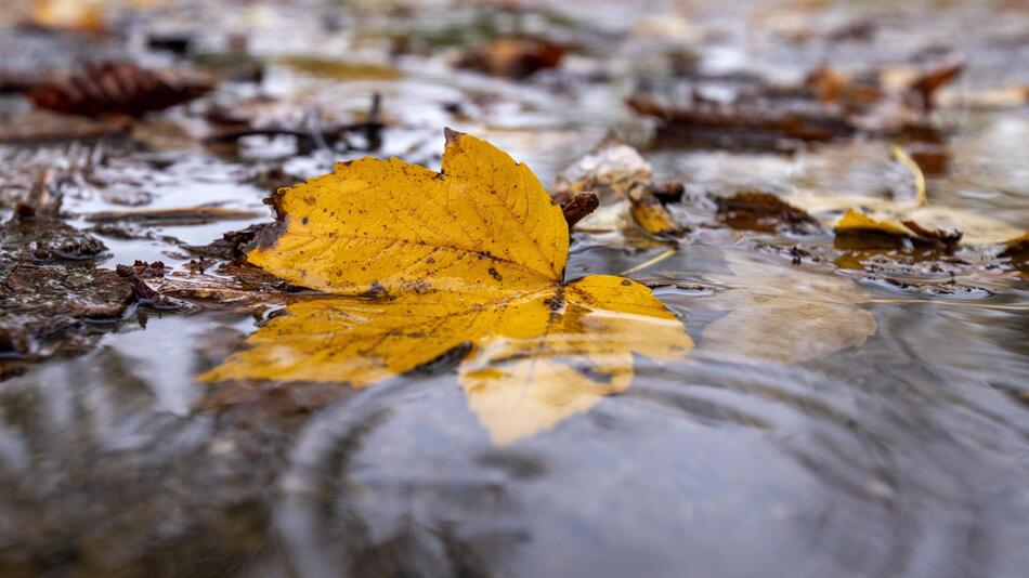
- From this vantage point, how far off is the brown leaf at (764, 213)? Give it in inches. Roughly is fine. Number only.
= 12
